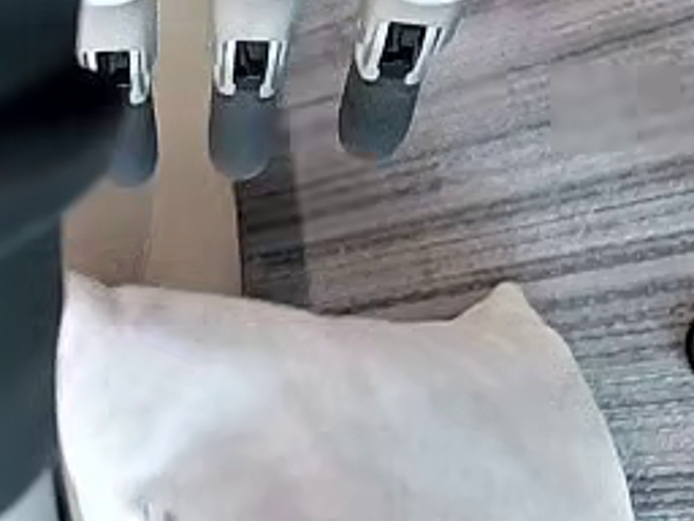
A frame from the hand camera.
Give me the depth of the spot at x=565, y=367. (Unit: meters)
0.515 meters
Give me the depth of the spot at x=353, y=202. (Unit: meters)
0.639 meters
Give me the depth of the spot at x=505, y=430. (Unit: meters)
0.412 meters
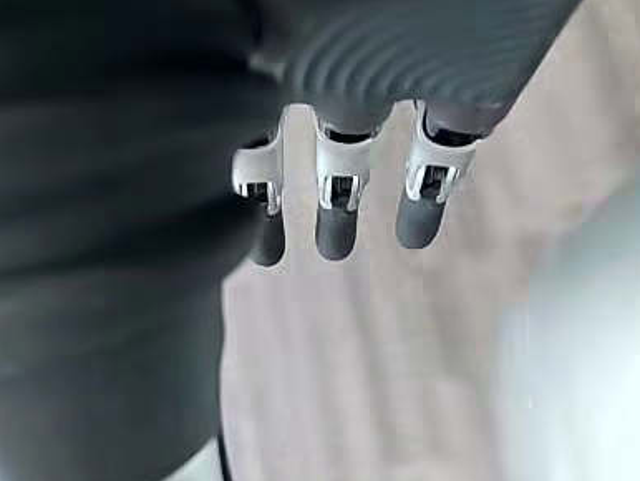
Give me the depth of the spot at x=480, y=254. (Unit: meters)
0.650 meters
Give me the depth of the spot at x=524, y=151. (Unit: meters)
0.644 meters
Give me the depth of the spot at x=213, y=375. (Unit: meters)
0.069 meters
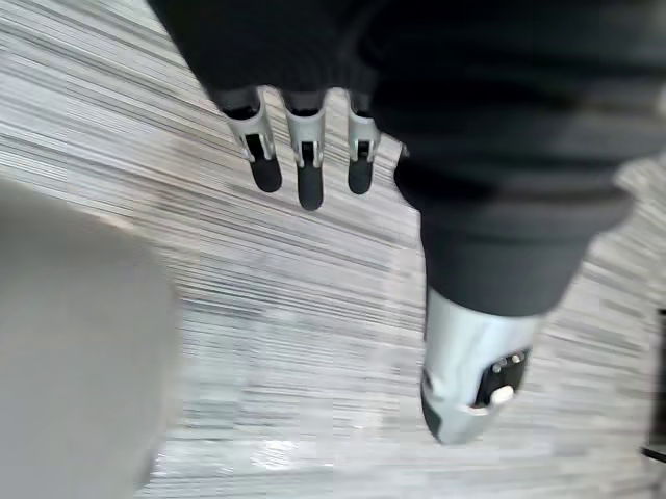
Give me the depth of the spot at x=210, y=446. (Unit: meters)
0.495 meters
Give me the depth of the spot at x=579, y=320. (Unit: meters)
1.022 meters
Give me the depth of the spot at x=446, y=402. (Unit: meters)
0.088 meters
